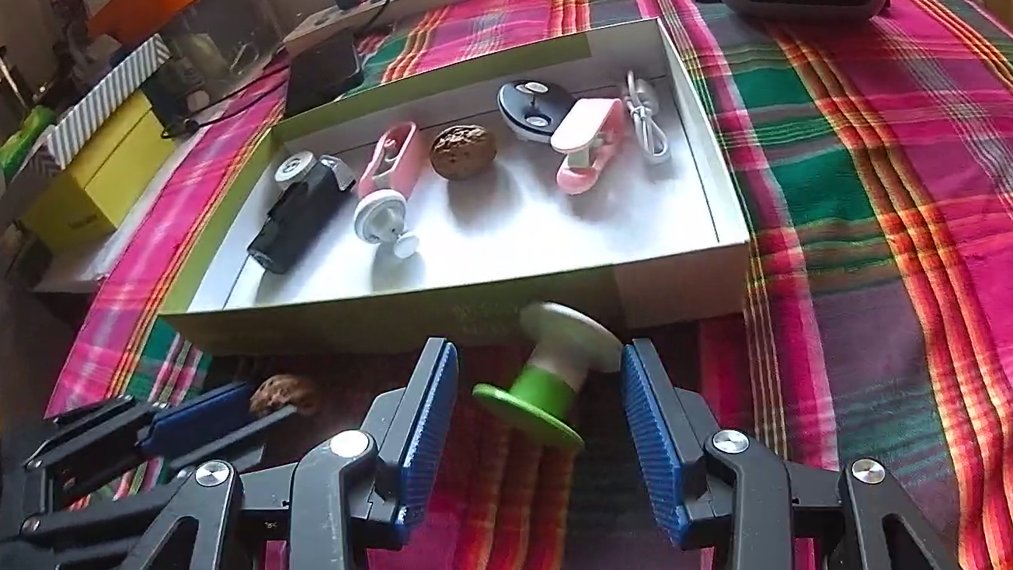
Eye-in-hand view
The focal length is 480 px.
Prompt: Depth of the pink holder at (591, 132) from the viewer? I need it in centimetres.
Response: 18 cm

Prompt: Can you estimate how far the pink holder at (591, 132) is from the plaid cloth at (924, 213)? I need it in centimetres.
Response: 14 cm

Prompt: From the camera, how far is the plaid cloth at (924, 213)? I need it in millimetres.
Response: 138 mm

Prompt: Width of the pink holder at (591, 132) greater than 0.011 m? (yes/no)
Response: yes

